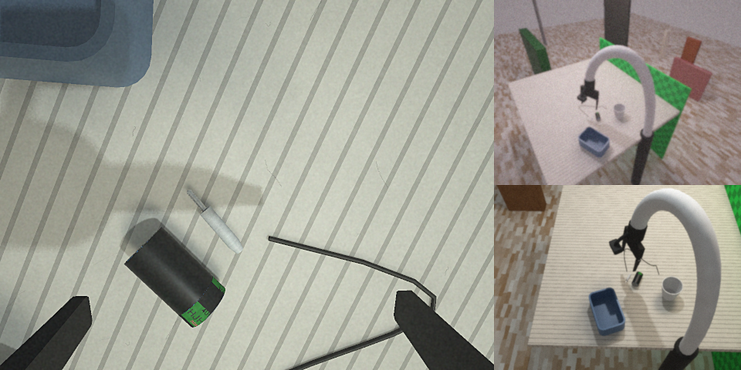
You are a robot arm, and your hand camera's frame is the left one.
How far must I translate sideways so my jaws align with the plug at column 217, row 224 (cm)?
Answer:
left: 1.7 cm
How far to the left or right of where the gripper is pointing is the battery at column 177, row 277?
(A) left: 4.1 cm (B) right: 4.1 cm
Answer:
(A)
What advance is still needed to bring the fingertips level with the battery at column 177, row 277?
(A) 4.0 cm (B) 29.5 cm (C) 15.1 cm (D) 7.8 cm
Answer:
(D)
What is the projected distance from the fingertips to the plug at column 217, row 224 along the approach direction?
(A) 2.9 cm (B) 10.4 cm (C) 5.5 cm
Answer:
(B)
